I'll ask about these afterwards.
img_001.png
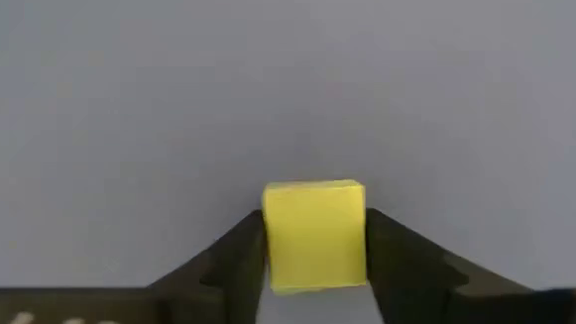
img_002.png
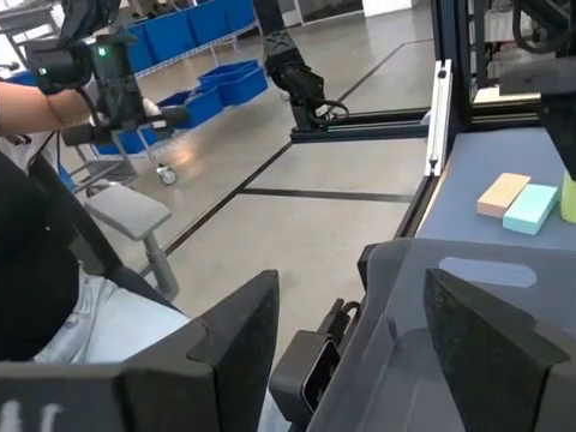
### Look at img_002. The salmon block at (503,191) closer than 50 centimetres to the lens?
Yep.

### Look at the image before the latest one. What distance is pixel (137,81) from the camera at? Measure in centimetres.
Around 9.7 centimetres.

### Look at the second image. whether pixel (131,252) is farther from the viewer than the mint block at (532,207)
Yep.

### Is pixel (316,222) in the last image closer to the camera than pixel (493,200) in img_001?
Nope.

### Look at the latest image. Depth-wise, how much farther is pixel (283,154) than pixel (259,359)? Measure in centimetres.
Around 268.6 centimetres.

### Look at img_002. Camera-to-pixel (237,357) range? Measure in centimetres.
Around 6.7 centimetres.

